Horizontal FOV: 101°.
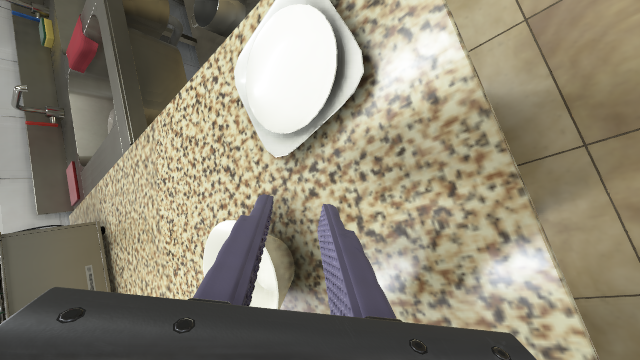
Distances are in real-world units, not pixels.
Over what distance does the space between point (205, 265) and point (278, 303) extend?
0.432 feet

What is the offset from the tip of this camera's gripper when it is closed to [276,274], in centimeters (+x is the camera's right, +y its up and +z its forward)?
(-2.5, -6.8, 6.1)

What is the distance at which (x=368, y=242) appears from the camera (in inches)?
10.68

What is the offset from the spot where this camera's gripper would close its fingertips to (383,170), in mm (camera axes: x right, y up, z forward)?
(80, 36, 52)

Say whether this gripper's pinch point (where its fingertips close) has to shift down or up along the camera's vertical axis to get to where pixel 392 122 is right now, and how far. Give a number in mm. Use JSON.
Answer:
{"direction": "up", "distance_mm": 80}

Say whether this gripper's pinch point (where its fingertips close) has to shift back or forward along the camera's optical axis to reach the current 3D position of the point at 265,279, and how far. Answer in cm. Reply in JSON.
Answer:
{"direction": "forward", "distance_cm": 14.0}

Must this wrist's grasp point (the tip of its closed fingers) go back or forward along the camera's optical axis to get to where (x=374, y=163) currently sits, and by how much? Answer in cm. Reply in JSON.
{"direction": "forward", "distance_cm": 5.8}

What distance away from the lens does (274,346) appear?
6.1 centimetres

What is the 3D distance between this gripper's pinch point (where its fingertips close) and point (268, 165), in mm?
162

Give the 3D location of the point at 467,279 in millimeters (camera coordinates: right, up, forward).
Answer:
(122, -82, 219)

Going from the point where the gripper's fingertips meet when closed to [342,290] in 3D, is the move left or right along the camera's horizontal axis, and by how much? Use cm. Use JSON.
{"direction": "right", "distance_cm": 2.8}

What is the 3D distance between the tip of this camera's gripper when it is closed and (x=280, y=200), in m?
0.141

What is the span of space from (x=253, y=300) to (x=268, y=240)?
0.324 feet

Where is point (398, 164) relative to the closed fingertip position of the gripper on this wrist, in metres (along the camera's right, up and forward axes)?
(0.092, 0.041, 0.043)

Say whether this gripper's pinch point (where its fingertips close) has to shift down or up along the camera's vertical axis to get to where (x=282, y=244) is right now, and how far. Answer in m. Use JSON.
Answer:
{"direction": "down", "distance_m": 0.053}

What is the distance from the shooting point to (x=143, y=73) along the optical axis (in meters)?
0.826

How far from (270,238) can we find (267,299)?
0.084 meters

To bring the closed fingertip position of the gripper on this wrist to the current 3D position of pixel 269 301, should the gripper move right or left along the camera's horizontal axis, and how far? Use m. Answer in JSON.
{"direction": "left", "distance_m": 0.043}

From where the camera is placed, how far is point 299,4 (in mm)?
277

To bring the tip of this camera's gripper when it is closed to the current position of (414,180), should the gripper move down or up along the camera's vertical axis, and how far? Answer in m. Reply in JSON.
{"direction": "up", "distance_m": 0.026}
